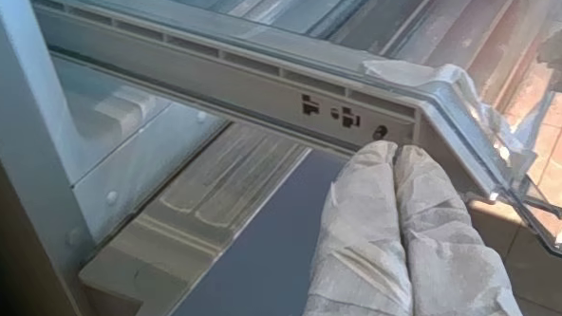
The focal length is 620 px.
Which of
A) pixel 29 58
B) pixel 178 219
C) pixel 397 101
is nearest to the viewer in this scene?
pixel 397 101

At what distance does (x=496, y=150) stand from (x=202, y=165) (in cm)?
19.2

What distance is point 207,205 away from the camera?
353 millimetres

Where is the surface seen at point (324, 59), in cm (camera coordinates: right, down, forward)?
(1.8, -4.0, 25.3)

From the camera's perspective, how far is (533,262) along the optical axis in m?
1.268

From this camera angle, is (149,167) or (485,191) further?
(149,167)

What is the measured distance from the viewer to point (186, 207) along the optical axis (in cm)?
35.3

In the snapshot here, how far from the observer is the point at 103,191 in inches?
13.22

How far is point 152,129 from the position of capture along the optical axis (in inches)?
14.21

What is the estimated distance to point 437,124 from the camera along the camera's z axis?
22.9 centimetres

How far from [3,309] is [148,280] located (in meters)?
0.110

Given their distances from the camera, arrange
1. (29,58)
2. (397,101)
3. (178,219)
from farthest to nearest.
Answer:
(178,219), (29,58), (397,101)

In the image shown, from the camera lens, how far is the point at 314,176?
1.345ft

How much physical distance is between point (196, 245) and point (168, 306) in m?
0.040

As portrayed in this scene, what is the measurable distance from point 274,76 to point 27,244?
5.92 inches

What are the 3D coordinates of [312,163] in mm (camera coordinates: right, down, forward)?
(21, 4, 403)

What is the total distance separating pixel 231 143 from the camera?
0.397m

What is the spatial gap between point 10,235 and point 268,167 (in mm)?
145

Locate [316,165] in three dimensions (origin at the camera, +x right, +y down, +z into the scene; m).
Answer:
(0.023, 0.005, 0.411)

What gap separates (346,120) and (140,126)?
14.3cm

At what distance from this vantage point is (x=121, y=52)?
30.8cm

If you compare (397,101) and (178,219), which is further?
(178,219)
